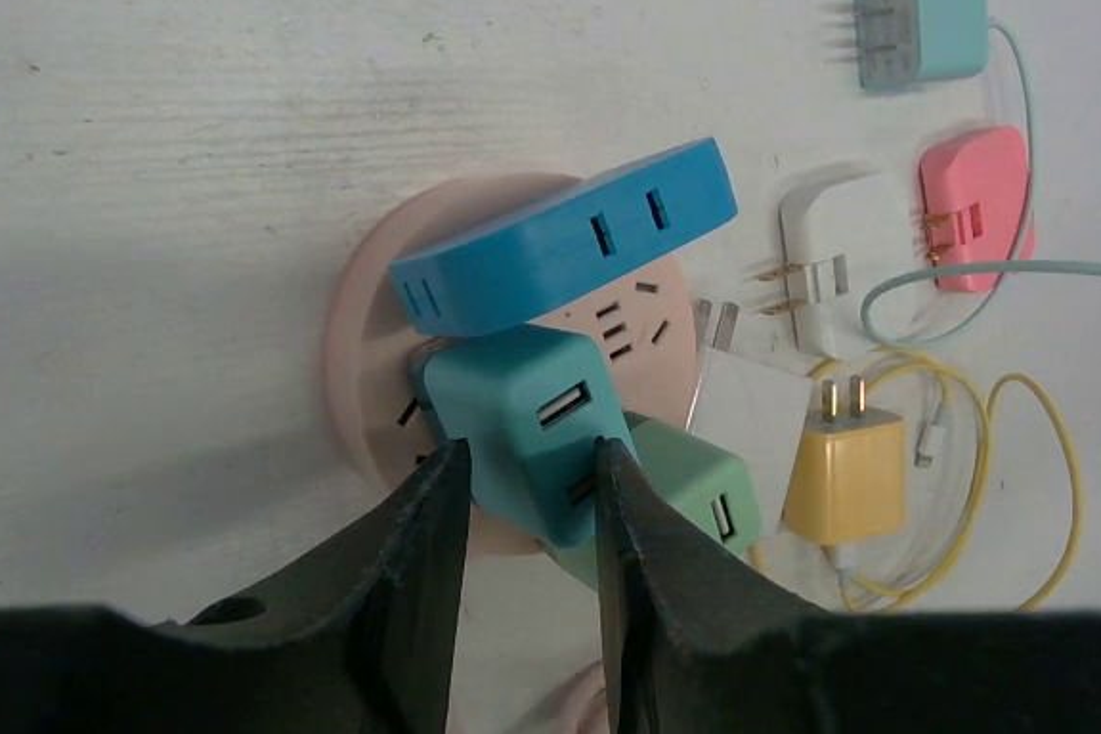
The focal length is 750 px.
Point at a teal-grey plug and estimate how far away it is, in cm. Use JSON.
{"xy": [924, 25], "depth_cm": 26.0}
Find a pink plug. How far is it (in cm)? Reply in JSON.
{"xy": [971, 197], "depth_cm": 30.4}
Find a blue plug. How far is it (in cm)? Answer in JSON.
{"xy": [570, 236], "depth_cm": 12.4}
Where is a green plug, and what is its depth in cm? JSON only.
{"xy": [704, 494], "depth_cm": 16.2}
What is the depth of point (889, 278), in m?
0.281
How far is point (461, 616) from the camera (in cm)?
21.8
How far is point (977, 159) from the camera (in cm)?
30.2
